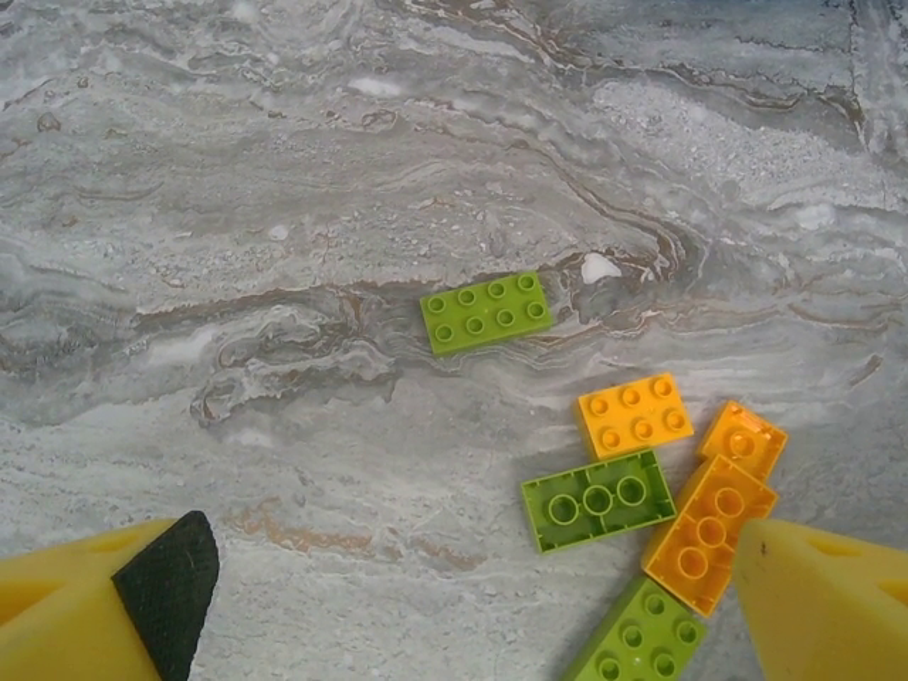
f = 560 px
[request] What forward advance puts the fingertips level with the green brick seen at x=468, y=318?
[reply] 19.4cm
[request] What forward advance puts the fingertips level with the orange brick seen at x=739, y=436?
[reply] 15.2cm
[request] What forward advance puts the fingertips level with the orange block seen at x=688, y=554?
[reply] 11.1cm
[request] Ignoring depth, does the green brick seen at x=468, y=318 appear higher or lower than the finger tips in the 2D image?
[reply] higher
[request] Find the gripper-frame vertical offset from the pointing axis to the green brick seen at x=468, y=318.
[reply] down 4.1cm
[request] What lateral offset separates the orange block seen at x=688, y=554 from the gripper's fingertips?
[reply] right 9.7cm
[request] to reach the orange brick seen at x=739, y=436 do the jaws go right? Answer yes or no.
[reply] yes
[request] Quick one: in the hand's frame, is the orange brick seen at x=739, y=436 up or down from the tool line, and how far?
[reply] down 8.3cm
